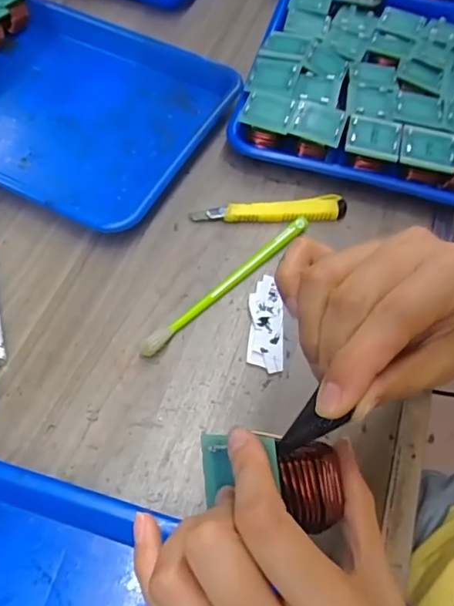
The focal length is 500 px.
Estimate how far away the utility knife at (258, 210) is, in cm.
44.8
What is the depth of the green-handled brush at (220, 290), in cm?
40.3
